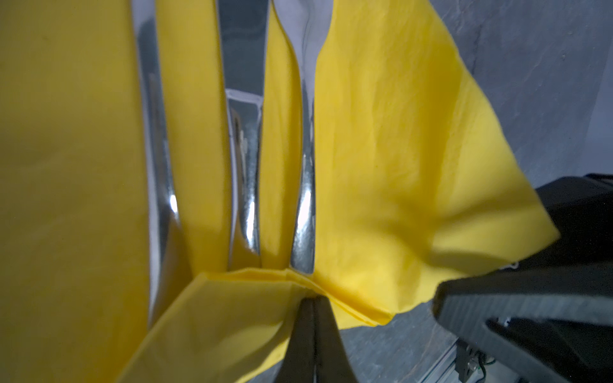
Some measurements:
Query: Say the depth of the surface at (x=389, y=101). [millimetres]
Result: 95 millimetres
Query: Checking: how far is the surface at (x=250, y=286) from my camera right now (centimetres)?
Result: 7.6 centimetres
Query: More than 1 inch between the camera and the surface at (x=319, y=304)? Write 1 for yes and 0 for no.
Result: 1
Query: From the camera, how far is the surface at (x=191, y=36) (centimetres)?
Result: 5.8 centimetres
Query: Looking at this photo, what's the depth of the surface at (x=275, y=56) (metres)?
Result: 0.070 metres
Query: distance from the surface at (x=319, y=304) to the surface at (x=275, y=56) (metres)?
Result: 0.084 metres
